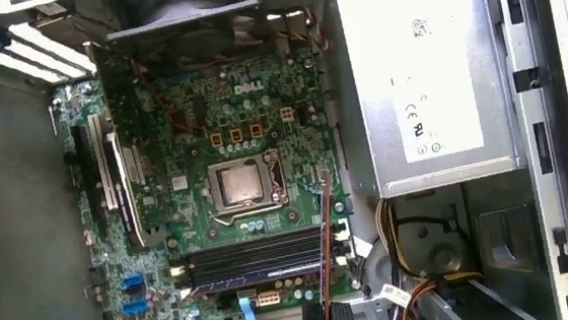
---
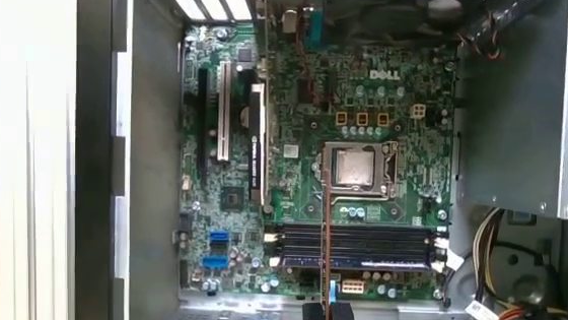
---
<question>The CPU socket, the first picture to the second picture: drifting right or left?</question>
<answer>Right.</answer>
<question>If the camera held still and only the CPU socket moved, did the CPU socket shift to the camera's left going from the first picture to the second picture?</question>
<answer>No.</answer>
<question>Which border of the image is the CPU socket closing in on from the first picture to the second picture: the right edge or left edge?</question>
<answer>Right edge.</answer>
